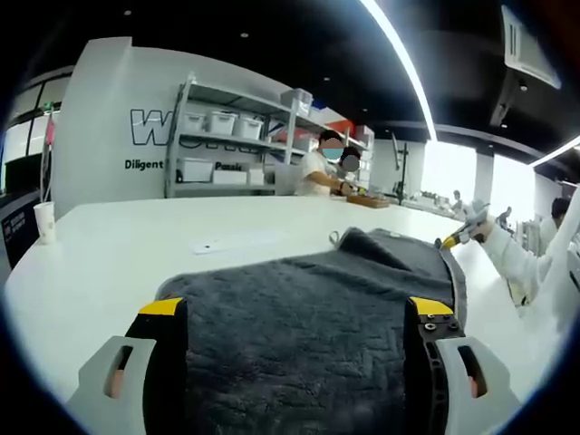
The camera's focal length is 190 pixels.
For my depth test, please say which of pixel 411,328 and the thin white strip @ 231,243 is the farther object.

the thin white strip @ 231,243

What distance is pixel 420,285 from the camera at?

That's 25.4 cm.

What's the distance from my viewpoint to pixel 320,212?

Roughly 82.8 cm.

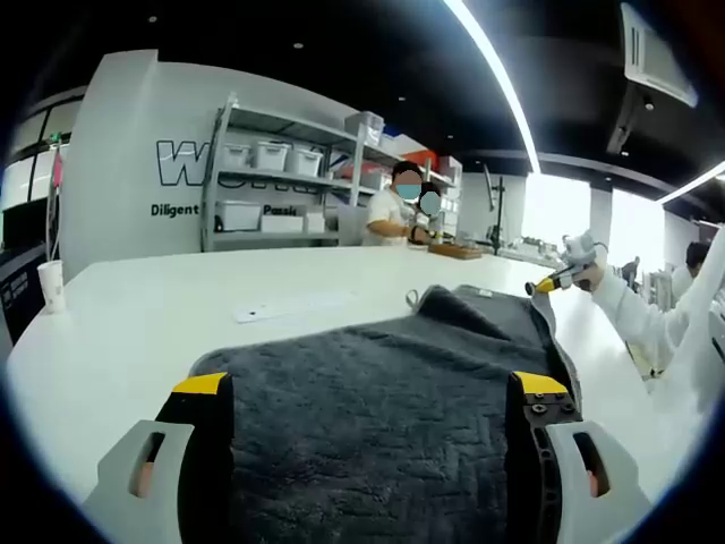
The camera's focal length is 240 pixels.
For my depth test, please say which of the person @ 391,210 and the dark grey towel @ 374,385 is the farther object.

the person

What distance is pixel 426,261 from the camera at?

That's 104.2 cm.

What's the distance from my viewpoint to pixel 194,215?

Roughly 189.4 cm.

